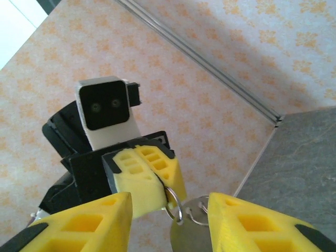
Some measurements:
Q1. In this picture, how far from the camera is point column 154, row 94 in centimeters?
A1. 79.3

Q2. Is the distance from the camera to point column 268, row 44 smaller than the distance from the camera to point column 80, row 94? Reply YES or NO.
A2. NO.

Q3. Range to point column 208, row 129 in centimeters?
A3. 81.9

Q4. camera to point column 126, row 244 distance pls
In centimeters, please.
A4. 8.4

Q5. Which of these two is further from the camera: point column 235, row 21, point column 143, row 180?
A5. point column 235, row 21

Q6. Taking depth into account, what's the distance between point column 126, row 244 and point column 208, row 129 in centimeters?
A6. 75.6

